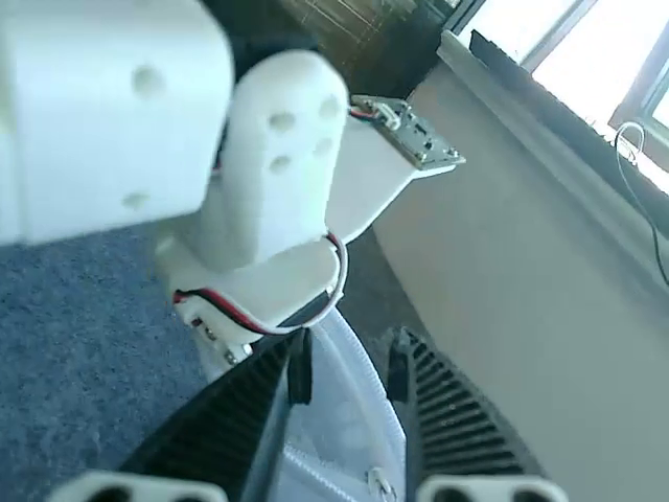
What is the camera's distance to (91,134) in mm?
67

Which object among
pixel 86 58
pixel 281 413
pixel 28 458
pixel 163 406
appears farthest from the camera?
pixel 163 406

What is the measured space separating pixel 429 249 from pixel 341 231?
45.9 cm

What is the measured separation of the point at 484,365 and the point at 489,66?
345 mm

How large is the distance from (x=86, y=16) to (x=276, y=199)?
5.0 cm

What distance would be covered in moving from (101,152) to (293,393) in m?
0.071

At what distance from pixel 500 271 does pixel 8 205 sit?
508 millimetres

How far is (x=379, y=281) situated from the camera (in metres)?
0.601

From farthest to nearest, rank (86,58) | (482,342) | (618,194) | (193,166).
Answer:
(482,342) → (618,194) → (193,166) → (86,58)

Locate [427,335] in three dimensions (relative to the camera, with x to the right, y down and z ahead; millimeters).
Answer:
(99, 104, 584)

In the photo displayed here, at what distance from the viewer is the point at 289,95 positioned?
8.7 centimetres

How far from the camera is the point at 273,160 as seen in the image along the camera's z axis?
0.095m

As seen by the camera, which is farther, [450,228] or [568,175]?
[450,228]

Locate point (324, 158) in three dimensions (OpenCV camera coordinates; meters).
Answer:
(-0.005, -0.021, 0.105)

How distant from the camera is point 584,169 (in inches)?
17.54

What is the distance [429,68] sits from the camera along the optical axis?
65.6 cm

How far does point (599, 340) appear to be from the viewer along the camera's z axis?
43.8 centimetres

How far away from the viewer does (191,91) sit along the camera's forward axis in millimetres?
72

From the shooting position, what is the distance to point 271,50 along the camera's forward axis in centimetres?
9.0

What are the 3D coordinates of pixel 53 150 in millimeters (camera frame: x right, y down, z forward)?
(-41, -14, 66)

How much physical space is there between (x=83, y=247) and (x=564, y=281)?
43.7 centimetres

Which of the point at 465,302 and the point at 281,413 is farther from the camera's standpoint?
the point at 465,302

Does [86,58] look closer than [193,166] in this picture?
Yes
